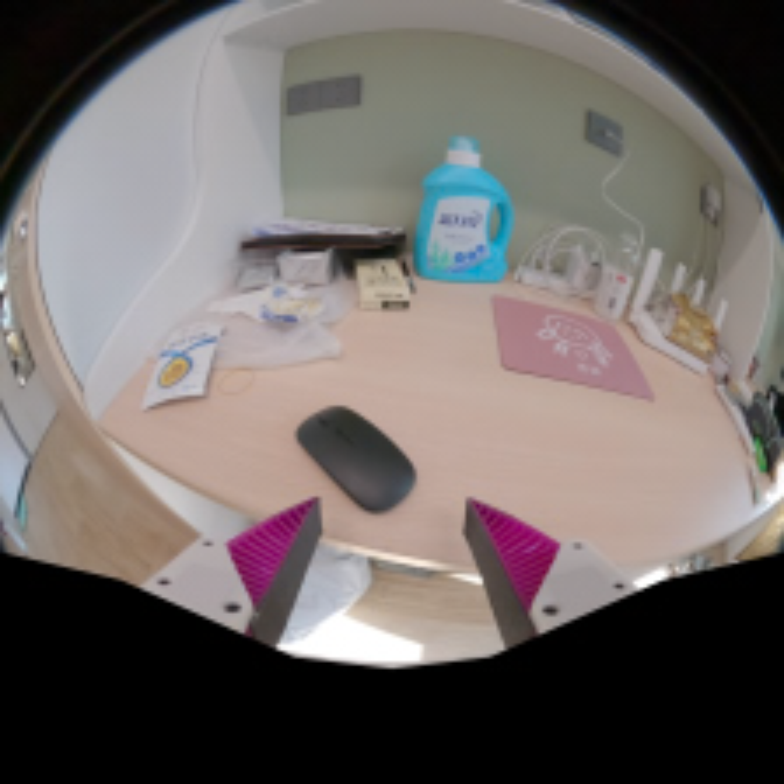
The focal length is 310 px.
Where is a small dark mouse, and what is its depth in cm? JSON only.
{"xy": [351, 449], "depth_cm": 23.4}
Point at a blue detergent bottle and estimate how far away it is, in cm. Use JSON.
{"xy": [453, 232], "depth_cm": 46.2}
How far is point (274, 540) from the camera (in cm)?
10.7
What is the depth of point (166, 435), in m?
0.25
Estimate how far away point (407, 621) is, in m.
0.73
